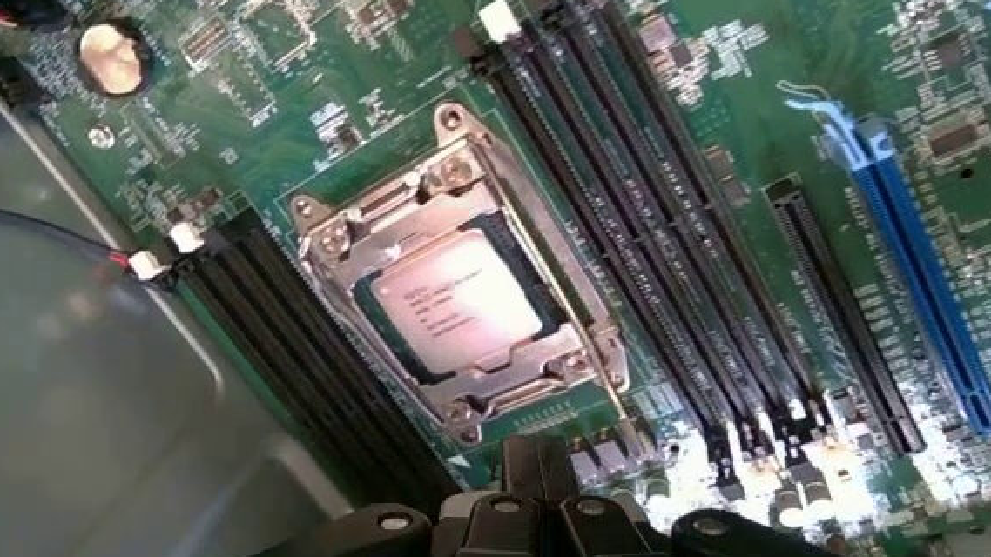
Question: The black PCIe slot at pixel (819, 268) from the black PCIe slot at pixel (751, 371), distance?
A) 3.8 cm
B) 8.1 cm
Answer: A

